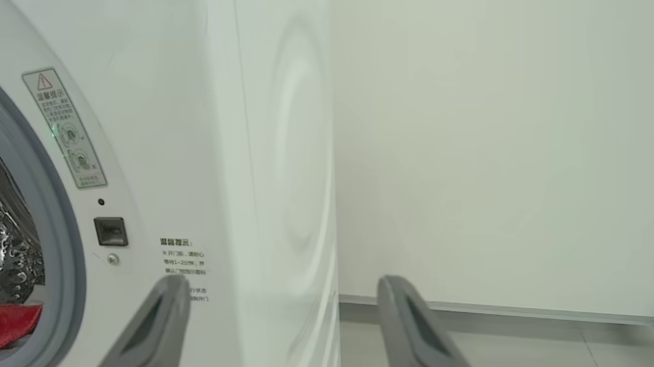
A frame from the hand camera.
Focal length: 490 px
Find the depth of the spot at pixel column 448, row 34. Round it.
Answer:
Approx. 0.79 metres
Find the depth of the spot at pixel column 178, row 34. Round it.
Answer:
Approx. 0.25 metres
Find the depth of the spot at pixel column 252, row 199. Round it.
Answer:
Approx. 0.32 metres
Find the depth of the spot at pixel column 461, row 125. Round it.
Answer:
Approx. 0.84 metres
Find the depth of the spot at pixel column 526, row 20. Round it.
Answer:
Approx. 0.77 metres
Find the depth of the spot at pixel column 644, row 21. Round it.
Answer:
Approx. 0.75 metres
